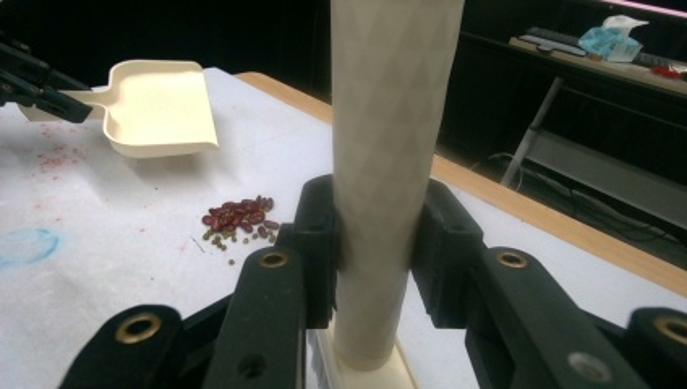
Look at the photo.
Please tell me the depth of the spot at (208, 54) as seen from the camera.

Roughly 140.6 centimetres from the viewpoint.

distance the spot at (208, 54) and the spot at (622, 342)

Estimated: 158.1 centimetres.

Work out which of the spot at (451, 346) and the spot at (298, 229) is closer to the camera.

The spot at (298, 229) is the nearer one.

